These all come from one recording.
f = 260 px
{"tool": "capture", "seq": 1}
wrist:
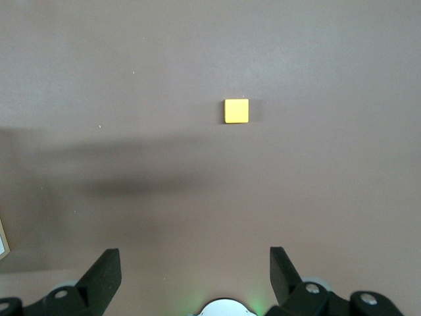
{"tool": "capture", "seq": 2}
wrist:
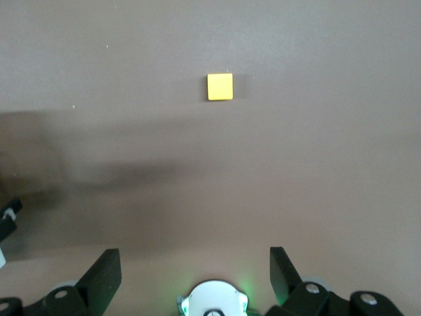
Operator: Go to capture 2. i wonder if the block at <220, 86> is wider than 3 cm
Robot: Yep.
